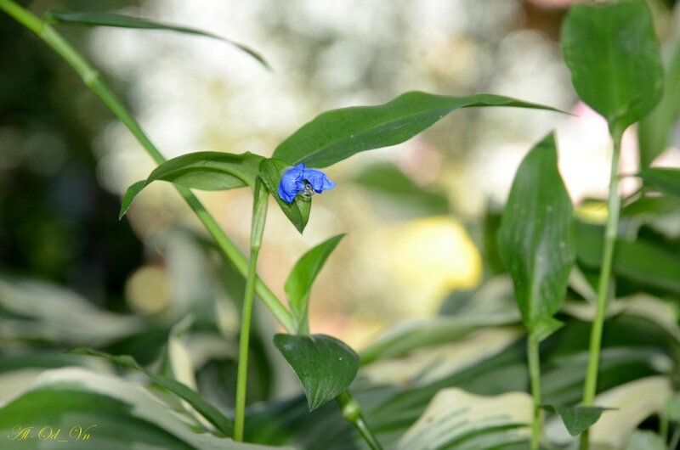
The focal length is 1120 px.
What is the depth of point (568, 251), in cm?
37.4
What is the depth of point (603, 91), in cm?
36.6
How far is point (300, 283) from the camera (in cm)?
33.5
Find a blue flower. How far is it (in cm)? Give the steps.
Pixel: (303, 182)
Endpoints: (279, 187), (329, 179)
Apparent size = √((329 − 279)² + (187 − 179)²) = 51 px
Actual size ≈ 1.3 cm
Depth = focal length × actual size / apparent size = 1120 × 1.3 / 51 = 28.5 cm
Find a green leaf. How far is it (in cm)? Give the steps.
Pixel: (377, 125)
Endpoints: (273, 155), (556, 109)
Apparent size = √((556 − 273)² + (155 − 109)²) = 287 px
Actual size ≈ 8.2 cm
Depth = focal length × actual size / apparent size = 1120 × 8.2 / 287 = 32.0 cm
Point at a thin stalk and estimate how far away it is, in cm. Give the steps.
Pixel: (246, 308)
Endpoints: (236, 441), (259, 181)
Apparent size = √((259 − 236)² + (441 − 181)²) = 261 px
Actual size ≈ 7.2 cm
Depth = focal length × actual size / apparent size = 1120 × 7.2 / 261 = 30.9 cm
